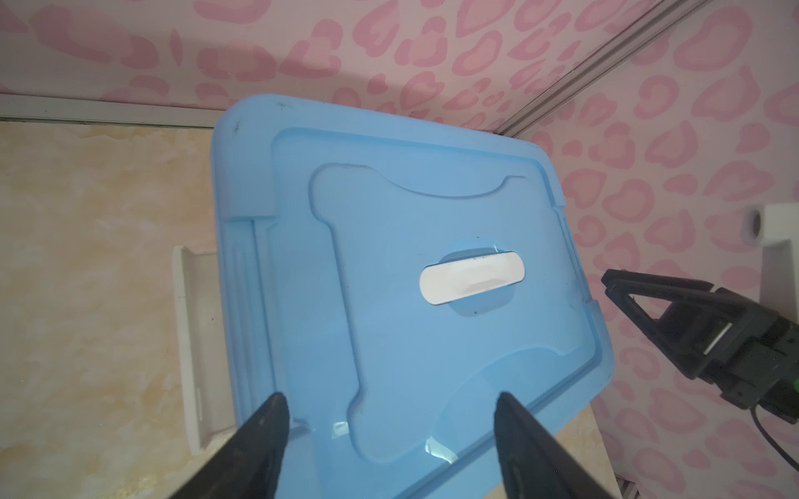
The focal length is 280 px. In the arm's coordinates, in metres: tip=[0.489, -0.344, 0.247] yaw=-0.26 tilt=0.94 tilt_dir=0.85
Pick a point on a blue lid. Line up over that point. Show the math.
Blue lid: at (356, 196)
Where the gripper would land: (327, 393)
Gap right in the picture ≈ 0.009 m
Gap up in the picture ≈ 0.105 m
Picture right, in the arm's axes = (cos(yaw), sin(yaw)) = (cos(-0.26), sin(-0.26)) = (0.966, -0.257)
Picture up, in the arm's axes = (-sin(yaw), cos(yaw)) = (0.257, 0.966)
Move = gap right × picture right + gap up × picture up = 0.009 × (0.966, -0.257) + 0.105 × (0.257, 0.966) = (0.036, 0.099) m
Goal = tip + move = (0.489, -0.344) + (0.036, 0.099) = (0.525, -0.245) m
Distance to move = √(0.036² + 0.099²) = 0.105 m
Lined up to begin with (within 0.02 m)? 0.105 ≥ 0.02, so no
